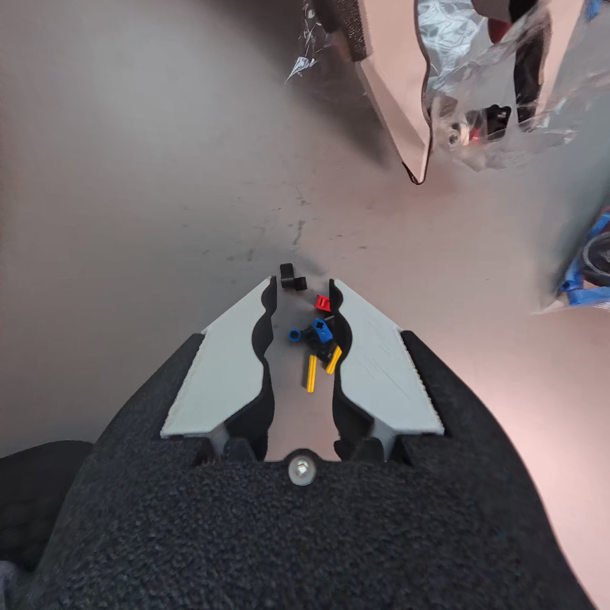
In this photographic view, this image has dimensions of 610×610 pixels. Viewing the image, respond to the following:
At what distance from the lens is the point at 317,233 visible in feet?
0.533

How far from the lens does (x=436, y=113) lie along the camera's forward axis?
12.1 centimetres

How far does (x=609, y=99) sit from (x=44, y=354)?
38.9 cm

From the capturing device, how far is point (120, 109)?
16.0 centimetres

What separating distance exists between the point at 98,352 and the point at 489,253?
0.846ft

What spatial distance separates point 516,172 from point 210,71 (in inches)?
7.91

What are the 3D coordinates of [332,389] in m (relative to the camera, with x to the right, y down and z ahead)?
(0.018, 0.055, 0.166)

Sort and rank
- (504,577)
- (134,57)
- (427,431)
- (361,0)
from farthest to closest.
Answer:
(134,57), (361,0), (427,431), (504,577)

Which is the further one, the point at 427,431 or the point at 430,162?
the point at 430,162

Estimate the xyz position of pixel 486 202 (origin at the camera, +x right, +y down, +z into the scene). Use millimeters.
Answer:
(114, -65, 161)

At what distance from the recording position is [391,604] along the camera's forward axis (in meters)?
0.037

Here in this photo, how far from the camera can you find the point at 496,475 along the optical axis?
55mm

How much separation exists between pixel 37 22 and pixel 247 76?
0.134 metres

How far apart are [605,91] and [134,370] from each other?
1.125 ft

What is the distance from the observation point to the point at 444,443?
60 millimetres

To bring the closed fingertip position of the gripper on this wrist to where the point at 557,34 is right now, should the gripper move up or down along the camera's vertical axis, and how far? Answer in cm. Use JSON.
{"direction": "up", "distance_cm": 9.0}

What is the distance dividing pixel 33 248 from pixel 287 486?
21.6cm

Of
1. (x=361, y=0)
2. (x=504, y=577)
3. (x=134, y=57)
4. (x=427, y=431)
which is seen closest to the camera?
(x=504, y=577)

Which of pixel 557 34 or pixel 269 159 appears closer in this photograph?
pixel 557 34

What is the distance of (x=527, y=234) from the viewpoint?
6.35 inches

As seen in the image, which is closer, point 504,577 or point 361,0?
point 504,577

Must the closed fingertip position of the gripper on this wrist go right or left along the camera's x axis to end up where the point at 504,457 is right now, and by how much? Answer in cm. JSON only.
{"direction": "right", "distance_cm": 4.5}

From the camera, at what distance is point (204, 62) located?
159 mm

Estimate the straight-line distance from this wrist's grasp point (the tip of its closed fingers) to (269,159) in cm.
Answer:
8.1

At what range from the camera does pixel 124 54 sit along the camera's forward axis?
0.523ft

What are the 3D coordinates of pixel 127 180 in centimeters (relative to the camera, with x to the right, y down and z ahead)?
(-11.2, -7.9, 16.2)

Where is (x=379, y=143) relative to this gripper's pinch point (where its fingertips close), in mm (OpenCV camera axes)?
(47, -87, 8)
